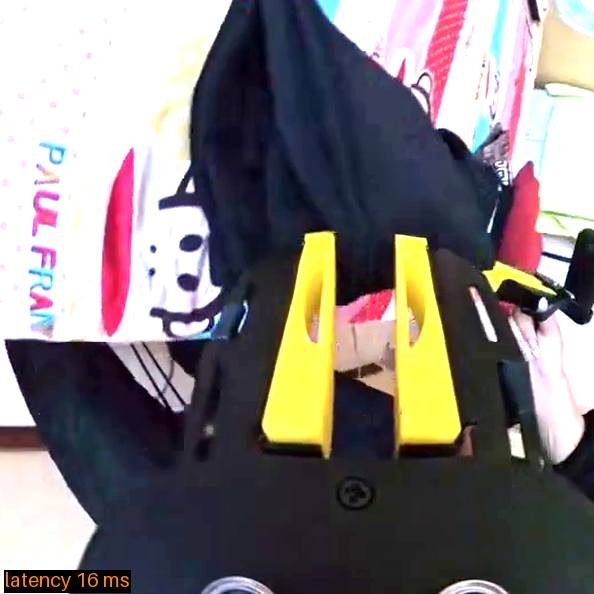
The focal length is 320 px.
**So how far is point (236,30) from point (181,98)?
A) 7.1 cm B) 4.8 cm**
A)

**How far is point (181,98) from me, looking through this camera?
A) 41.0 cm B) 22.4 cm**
B)

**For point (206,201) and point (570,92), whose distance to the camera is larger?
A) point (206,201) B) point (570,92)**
B)

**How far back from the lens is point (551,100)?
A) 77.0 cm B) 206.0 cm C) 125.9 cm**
C)

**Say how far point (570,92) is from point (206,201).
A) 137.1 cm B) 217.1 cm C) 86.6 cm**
B)

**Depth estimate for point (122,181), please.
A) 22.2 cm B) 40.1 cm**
A)

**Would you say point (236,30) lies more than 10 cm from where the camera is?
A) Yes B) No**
A)

